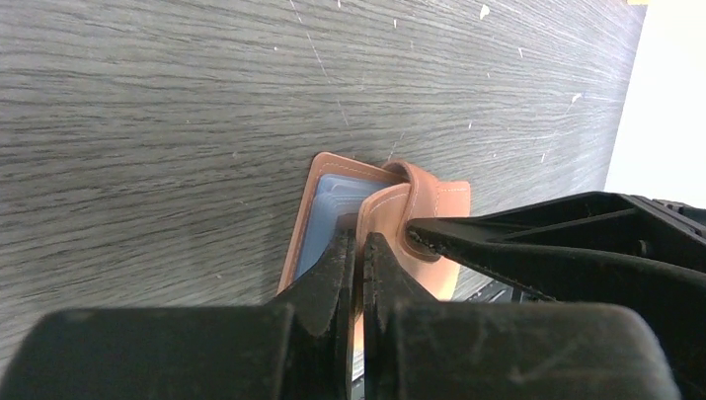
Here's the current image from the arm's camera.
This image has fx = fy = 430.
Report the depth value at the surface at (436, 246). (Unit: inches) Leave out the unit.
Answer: 6.1
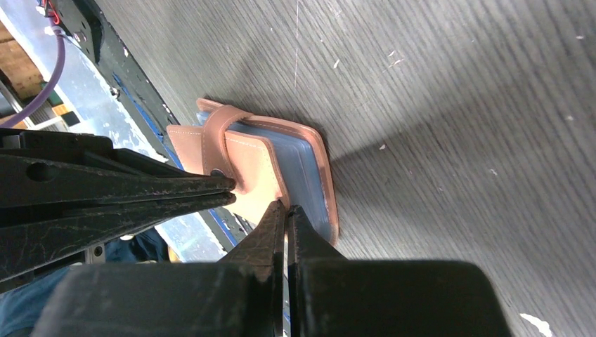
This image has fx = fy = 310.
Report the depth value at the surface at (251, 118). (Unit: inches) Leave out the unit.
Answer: 5.9
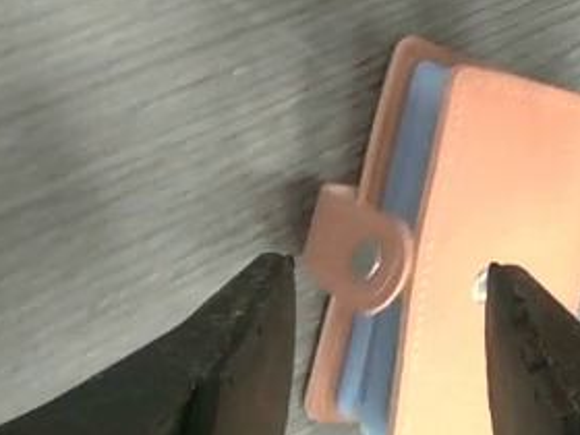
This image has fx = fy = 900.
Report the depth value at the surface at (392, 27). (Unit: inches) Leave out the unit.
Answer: 9.2
